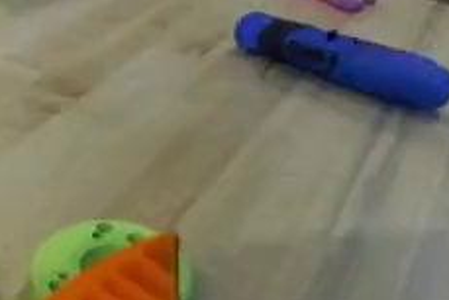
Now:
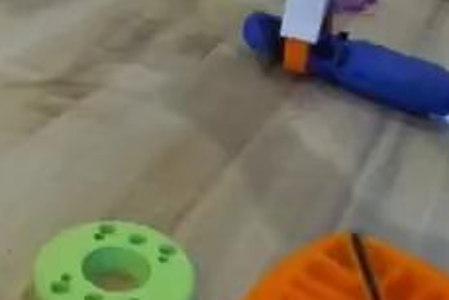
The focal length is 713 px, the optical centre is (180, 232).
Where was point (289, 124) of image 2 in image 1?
[287, 123]
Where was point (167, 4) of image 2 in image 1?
[166, 3]
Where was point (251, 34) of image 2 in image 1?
[247, 33]
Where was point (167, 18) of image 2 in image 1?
[166, 17]
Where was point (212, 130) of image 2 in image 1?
[210, 129]
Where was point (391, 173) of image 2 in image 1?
[388, 174]
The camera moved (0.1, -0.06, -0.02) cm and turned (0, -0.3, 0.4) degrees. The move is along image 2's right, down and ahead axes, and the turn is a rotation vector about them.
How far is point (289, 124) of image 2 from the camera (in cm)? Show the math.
Same point in image 1: (287, 123)
Lens distortion: small
Without the rotation = (287, 123) rotated by (0, 0.3, -0.4) degrees = (290, 122)
Disparity in y = 122 - 124 = -2 px, too small to triangulate
Depth by eye ≈ 58.9 cm
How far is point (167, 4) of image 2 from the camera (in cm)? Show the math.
Same point in image 1: (166, 3)
Lens distortion: small
Without the rotation = (166, 3) rotated by (0, 0.3, -0.4) degrees = (168, 3)
Disparity in x = 168 - 167 = 1 px, too small to triangulate
Depth by eye ≈ 76.3 cm
